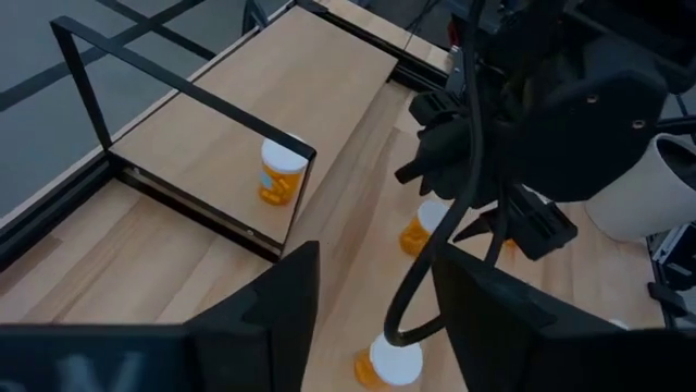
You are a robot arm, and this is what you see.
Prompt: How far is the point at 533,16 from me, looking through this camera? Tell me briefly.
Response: From where the picture was taken, the point at 533,16 is about 20.5cm away.

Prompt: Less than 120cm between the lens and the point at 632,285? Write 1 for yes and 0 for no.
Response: 1

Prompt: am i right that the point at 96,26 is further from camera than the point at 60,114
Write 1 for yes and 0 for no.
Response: 1

